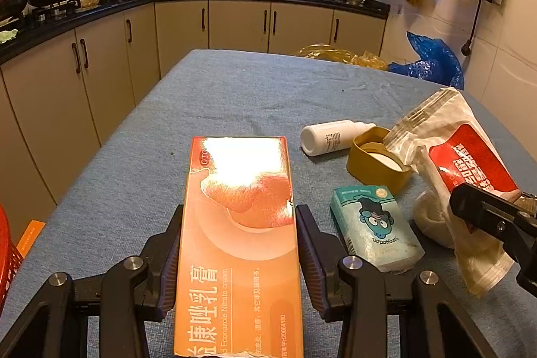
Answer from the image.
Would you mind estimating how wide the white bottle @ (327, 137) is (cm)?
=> Around 2.9 centimeters.
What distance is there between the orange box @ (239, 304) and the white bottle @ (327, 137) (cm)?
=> Around 19.9 centimeters.
